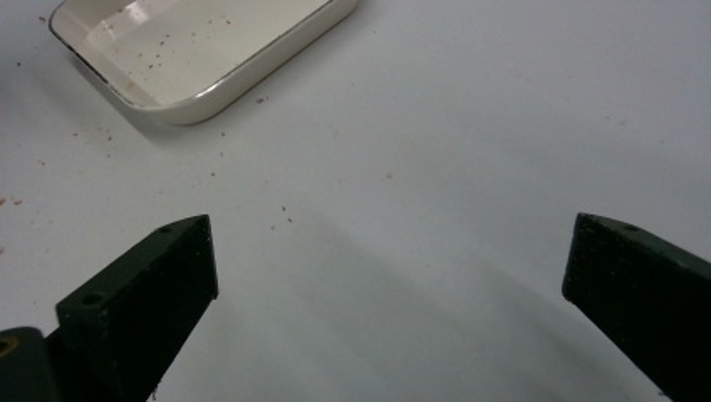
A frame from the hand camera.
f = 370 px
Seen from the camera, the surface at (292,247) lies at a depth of 13.6 centimeters.
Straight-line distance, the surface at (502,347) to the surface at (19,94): 27.9 centimeters.
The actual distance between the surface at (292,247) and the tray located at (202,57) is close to 12.9 centimeters.
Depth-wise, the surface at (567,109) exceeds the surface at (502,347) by 4.3 centimeters.
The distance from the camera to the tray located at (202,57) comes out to 19.9 centimeters.
